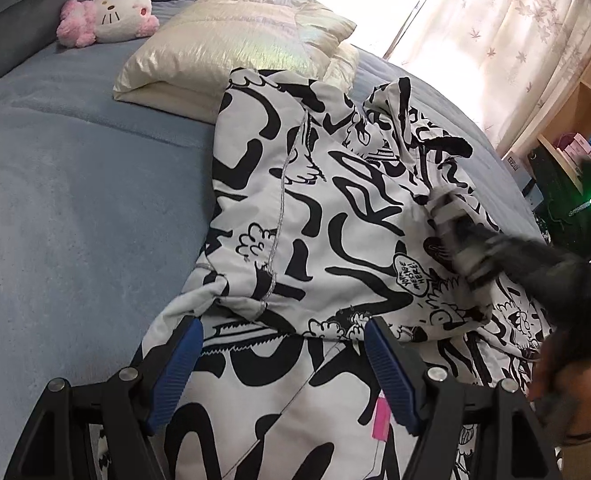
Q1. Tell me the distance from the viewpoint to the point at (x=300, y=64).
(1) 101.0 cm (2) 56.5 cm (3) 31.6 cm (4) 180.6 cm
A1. 3

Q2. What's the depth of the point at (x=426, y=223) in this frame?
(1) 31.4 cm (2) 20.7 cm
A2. 1

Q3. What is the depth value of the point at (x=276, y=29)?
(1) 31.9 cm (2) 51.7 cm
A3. 1

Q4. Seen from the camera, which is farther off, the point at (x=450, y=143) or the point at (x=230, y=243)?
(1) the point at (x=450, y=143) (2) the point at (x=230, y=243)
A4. 1

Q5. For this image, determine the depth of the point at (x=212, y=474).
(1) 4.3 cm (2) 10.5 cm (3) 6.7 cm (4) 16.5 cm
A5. 2

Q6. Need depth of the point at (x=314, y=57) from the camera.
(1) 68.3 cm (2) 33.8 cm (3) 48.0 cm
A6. 2

